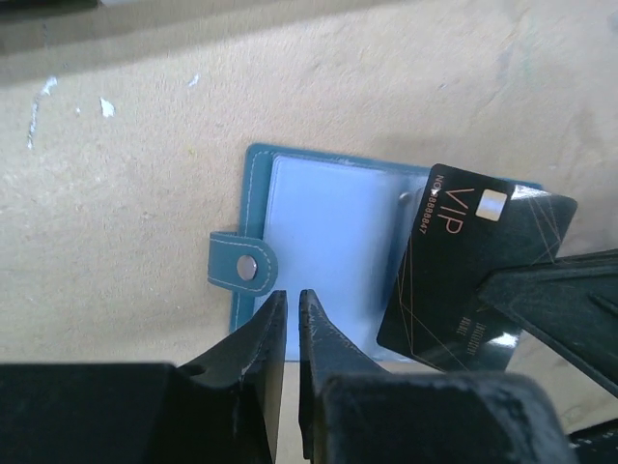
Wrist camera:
Do you know how far the fingertips are from the black card at pixel (x=479, y=224)? Reply in plain English.
I'd put it at 7.8 centimetres.

